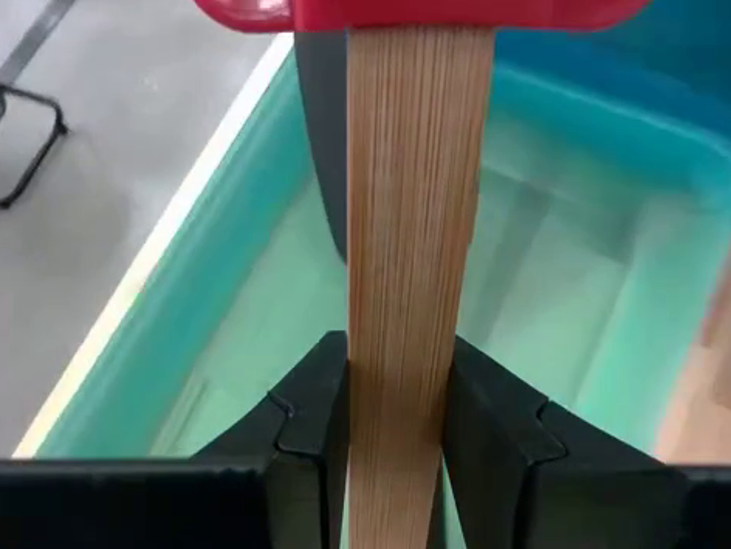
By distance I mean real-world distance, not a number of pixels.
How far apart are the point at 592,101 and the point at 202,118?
122.6 centimetres

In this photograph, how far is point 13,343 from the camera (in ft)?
3.787

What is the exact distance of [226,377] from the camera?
0.793ft

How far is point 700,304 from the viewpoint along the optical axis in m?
0.187

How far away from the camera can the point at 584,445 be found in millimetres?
62

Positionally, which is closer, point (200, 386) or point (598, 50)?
point (598, 50)

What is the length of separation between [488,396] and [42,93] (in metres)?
1.663

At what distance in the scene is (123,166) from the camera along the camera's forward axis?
1.264 meters

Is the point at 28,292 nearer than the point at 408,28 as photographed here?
No

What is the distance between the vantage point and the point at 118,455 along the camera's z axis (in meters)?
0.224

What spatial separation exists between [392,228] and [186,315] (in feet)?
0.611

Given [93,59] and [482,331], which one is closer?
[482,331]

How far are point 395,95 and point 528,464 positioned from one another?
1.93 inches

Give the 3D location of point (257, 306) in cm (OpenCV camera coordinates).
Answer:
(-5.4, 1.6, 25.1)

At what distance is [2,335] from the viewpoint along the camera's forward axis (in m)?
1.164

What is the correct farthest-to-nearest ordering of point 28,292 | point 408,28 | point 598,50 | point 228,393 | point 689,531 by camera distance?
point 28,292 > point 228,393 > point 598,50 > point 408,28 > point 689,531

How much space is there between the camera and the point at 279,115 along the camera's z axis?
0.781 feet

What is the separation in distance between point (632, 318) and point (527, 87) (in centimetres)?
11.6

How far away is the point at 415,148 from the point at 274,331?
0.627 ft

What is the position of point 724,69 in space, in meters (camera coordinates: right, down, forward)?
(0.188, -0.108, 0.268)

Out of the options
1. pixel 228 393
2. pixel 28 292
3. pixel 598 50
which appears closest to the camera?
pixel 598 50

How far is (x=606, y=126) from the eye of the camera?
228 millimetres

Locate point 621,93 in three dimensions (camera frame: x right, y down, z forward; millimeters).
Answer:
(108, -77, 216)
